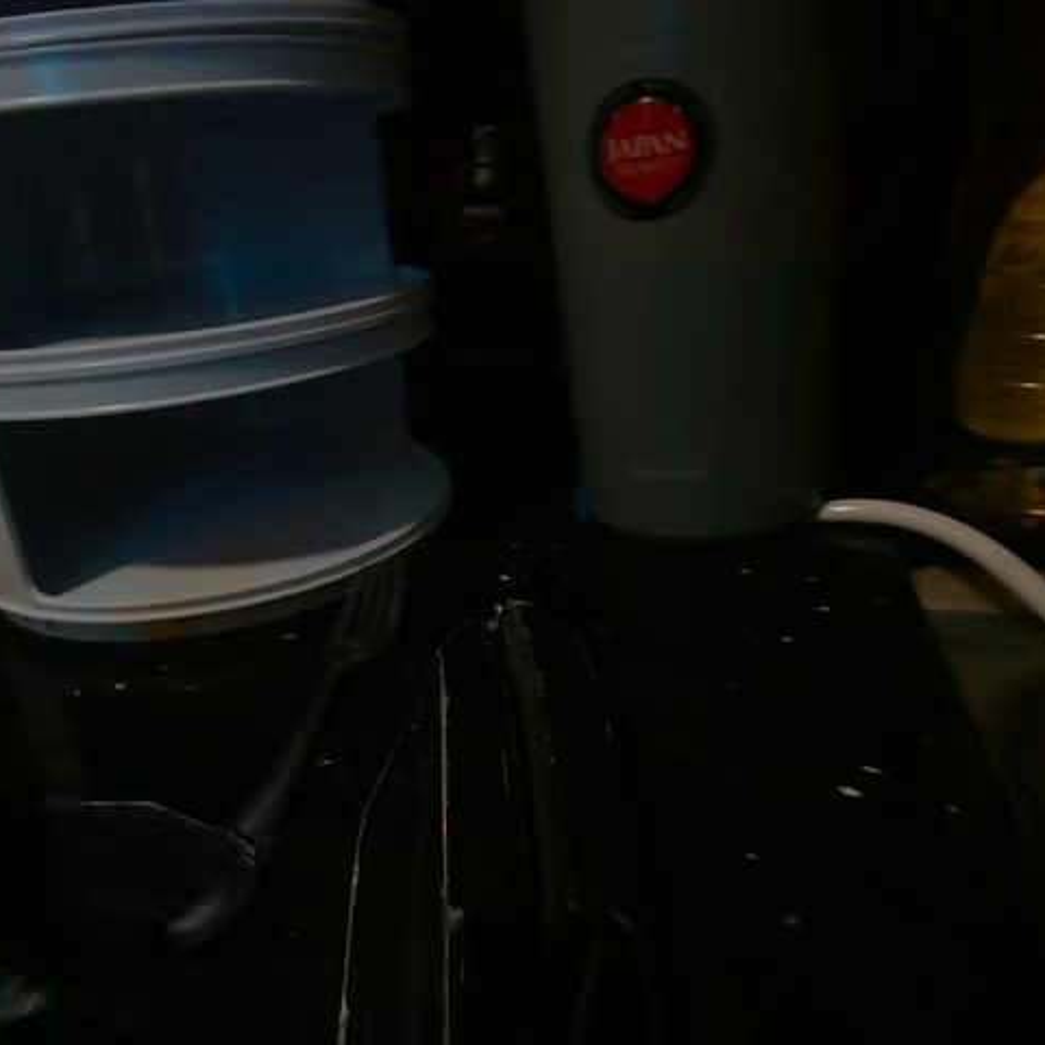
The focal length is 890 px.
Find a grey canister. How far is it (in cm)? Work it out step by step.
Pixel: (691, 281)
Edges: (559, 272), (837, 259)
Size in pixels = sqrt((837 - 559)^2 + (272 - 259)^2) = 278 px
Actual size ≈ 10.8 cm
Distance from the camera = focal length * actual size / size in pixels = 890 * 10.8 / 278 = 34.6 cm
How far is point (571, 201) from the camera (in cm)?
35.1
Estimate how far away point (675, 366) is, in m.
0.351
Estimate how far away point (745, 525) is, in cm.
37.1
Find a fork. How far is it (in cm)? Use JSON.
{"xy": [332, 675], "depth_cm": 31.3}
